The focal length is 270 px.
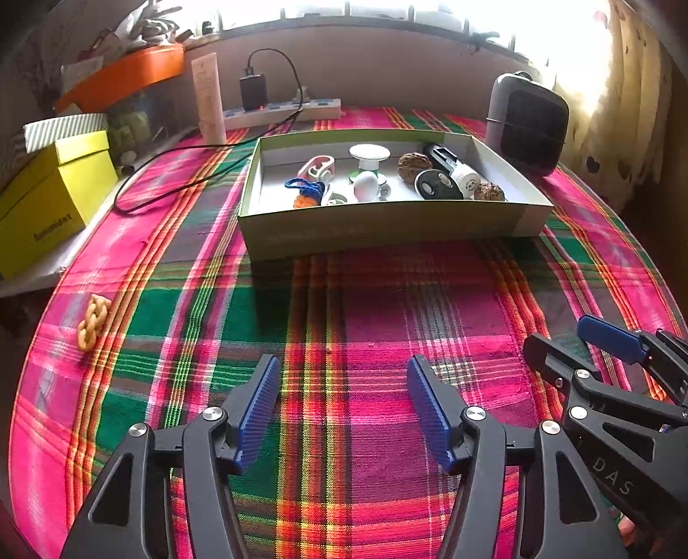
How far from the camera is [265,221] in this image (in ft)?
0.486

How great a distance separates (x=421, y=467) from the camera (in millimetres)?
91

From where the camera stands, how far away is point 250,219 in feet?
0.478

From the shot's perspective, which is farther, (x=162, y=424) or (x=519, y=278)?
(x=519, y=278)

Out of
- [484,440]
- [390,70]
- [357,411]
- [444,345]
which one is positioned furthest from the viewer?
[390,70]

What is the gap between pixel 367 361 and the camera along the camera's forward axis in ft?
0.414

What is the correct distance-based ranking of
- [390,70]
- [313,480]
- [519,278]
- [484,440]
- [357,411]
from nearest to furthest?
[484,440], [313,480], [357,411], [519,278], [390,70]

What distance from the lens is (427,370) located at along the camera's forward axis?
0.097m

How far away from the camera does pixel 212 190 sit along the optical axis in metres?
0.241

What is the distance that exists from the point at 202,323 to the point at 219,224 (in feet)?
0.312

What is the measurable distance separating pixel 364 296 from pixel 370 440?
0.079 metres

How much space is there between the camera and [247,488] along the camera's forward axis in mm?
84

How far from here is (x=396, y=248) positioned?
177 mm

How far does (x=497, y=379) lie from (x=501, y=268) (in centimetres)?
8.5

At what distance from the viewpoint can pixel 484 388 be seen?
0.114 meters

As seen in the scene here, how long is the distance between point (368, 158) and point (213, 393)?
0.196 metres

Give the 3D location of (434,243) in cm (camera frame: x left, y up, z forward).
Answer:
(-6.4, 2.6, 18.2)

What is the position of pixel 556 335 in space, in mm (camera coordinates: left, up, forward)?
(-137, -34, 132)

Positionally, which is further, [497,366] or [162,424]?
[497,366]

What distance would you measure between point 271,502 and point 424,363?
0.088 metres

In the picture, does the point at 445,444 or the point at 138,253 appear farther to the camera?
the point at 138,253

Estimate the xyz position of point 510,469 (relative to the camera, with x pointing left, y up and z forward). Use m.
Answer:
(-0.078, -0.087, 0.085)

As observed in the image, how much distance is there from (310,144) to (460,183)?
0.151 m
